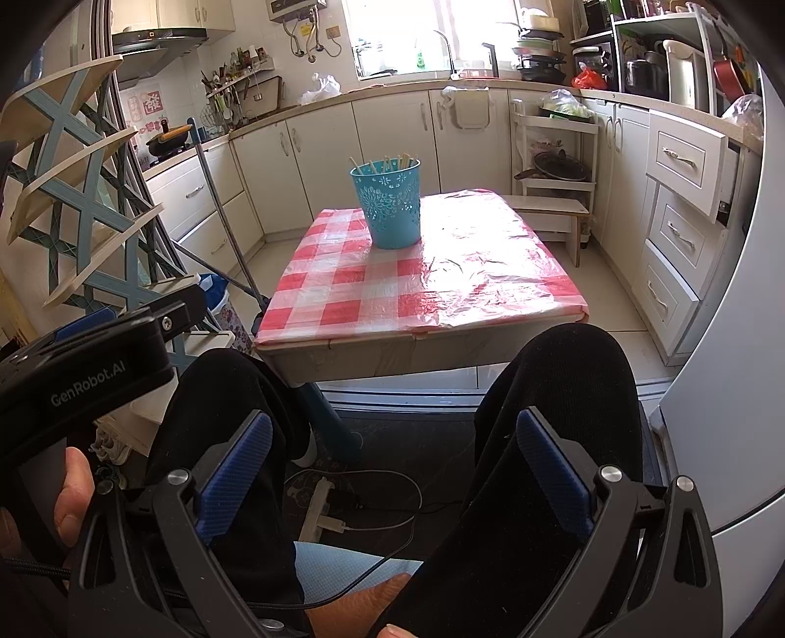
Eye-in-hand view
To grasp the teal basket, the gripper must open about 11.1 centimetres.
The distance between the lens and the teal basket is 49.9 centimetres.
